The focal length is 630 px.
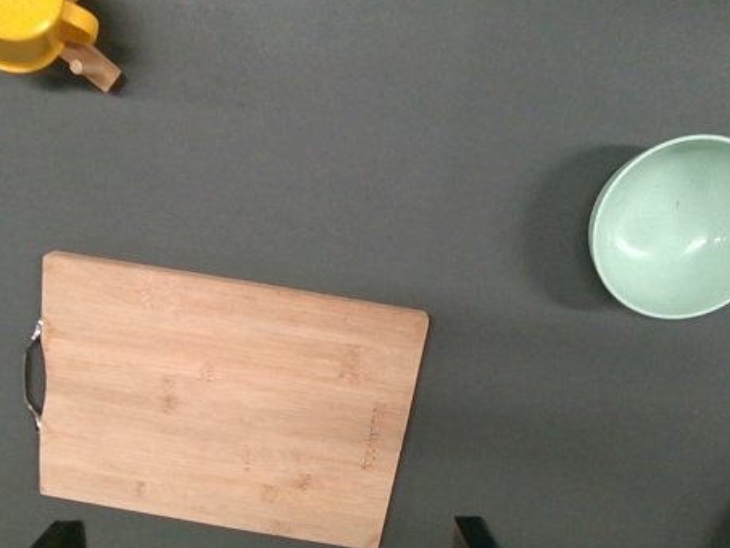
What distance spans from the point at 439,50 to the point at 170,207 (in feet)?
0.81

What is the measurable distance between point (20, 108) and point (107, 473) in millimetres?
330

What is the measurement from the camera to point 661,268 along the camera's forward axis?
1.716ft

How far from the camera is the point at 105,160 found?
1.658 ft

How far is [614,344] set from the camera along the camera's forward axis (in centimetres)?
55.4

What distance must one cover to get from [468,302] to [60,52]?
0.37 m

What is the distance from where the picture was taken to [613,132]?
1.688ft

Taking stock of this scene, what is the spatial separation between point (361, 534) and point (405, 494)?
57 millimetres

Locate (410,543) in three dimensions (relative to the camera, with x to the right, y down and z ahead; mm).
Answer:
(44, 262, 593)

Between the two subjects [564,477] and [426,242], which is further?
[564,477]

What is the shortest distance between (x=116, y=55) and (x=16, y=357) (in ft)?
0.92

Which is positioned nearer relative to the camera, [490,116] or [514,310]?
[490,116]

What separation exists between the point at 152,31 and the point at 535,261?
358 millimetres

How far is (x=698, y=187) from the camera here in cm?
51.2

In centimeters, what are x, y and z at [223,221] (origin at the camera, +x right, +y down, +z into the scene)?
(-11.9, -4.3, 51.9)

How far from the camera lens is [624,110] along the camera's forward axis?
511mm

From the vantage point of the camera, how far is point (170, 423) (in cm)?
54.6

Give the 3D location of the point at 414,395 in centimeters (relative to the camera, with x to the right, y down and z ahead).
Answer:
(4.4, 10.9, 55.9)

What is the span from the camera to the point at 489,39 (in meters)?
0.50

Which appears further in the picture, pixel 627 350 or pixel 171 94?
pixel 627 350

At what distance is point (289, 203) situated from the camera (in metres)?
0.52
